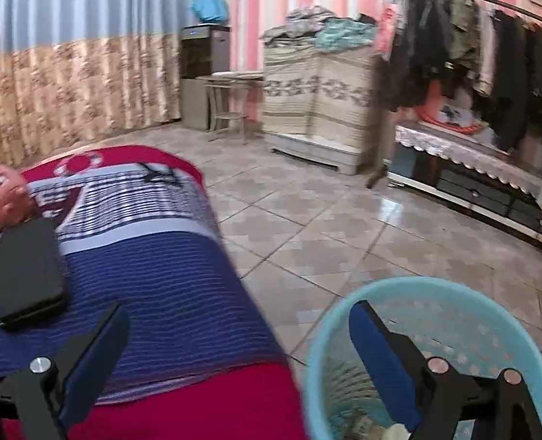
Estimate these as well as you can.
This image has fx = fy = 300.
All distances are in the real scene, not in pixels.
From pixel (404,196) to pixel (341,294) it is 1.02 m.
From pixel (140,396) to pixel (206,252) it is 0.17 m.
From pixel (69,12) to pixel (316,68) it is 2.00 m.
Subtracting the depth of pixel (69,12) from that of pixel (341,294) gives -0.58 m.
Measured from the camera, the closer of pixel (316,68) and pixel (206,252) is pixel (206,252).
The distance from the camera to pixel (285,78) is 1.86 m.
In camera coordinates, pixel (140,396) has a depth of 0.15 m.
